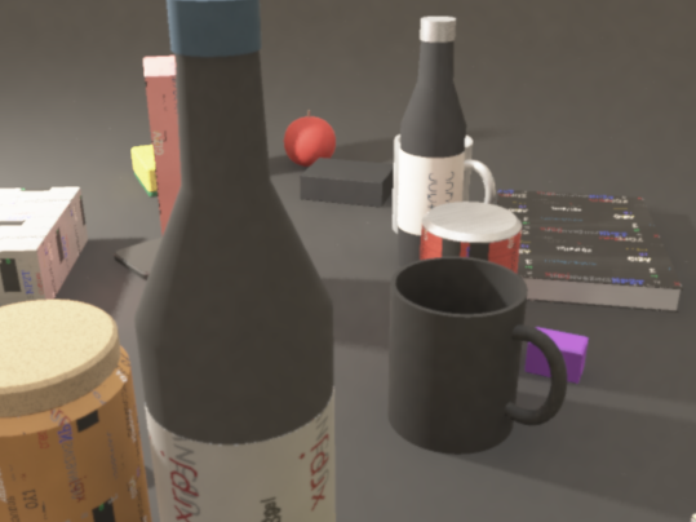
Taking 30 centimeters as the threshold, is the bottle at (430, 138) beyond it from the camera? Yes or no? -> yes
What's the as-the-crow-flies distance from the box at (348, 182) to the bottle at (430, 138) in cm? A rough figure will do. -> 23
Tell me if the spot at (114, 371) is farther away than the box at (348, 182). Yes or no? -> no
